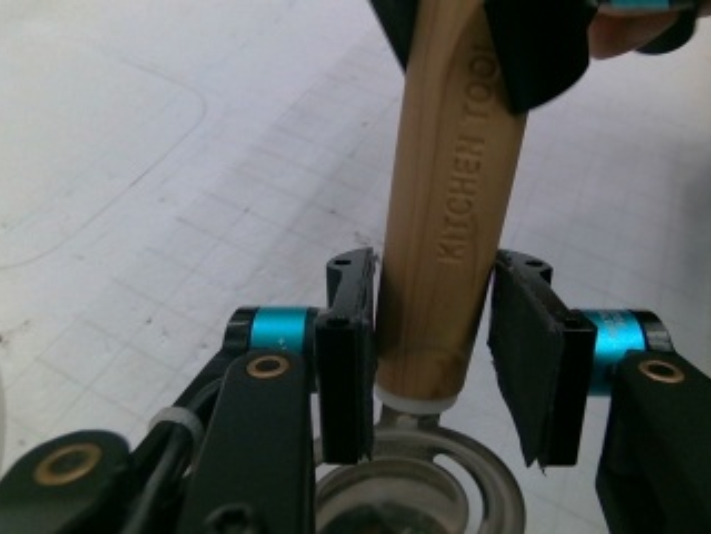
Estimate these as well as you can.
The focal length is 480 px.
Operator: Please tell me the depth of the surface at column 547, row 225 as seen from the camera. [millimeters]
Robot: Approx. 236mm
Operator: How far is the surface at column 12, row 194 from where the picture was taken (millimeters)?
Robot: Approx. 231mm
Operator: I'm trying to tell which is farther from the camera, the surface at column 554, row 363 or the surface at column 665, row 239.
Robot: The surface at column 665, row 239
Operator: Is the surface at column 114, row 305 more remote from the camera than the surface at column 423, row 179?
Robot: Yes
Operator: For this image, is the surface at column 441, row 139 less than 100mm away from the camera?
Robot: Yes
